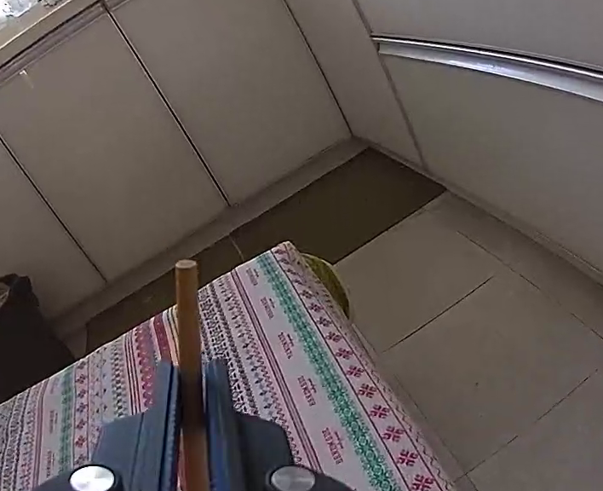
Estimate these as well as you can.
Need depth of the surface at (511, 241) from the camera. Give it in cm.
98.0

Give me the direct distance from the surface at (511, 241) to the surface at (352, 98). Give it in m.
0.556

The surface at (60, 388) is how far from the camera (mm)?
629

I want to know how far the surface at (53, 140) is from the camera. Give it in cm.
118.2

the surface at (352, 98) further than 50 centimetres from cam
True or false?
true

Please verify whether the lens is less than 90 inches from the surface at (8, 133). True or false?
true

